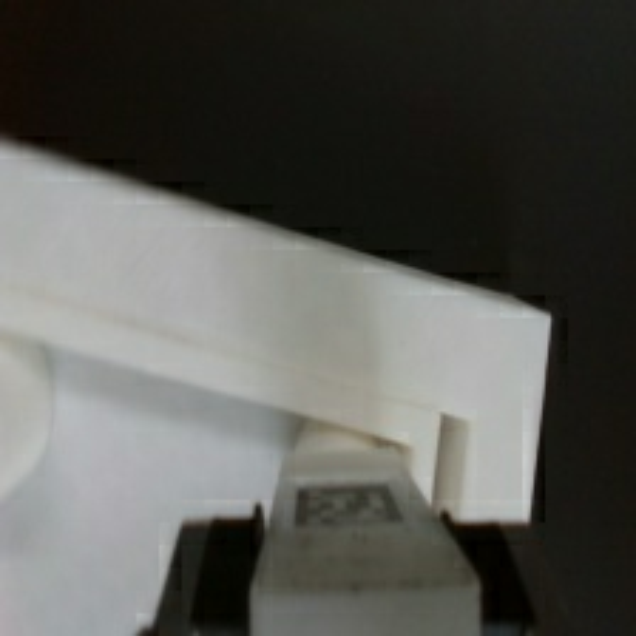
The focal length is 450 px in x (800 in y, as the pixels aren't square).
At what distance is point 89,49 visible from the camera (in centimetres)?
14.3

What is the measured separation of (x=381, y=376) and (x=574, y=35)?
3.57 inches

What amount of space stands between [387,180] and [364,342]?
0.04m

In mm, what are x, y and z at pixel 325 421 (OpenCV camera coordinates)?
(1, 17, 125)

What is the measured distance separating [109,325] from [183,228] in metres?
0.03

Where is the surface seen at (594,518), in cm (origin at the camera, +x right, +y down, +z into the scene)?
(9.5, 4.0, 15.7)

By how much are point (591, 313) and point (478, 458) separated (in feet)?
0.19

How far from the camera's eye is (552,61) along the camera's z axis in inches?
5.71

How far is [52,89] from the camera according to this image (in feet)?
0.47

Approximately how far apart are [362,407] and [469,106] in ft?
0.22

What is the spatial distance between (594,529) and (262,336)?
12.3 centimetres

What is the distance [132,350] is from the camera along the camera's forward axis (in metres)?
0.12

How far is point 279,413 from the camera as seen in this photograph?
0.15 meters

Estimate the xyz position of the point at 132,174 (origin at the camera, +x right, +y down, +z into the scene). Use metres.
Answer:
(-0.062, -0.025, 0.146)

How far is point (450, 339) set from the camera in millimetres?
123

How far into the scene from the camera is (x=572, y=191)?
0.15 m

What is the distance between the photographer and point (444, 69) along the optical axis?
0.14 meters

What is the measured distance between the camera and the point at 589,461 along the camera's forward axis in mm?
155
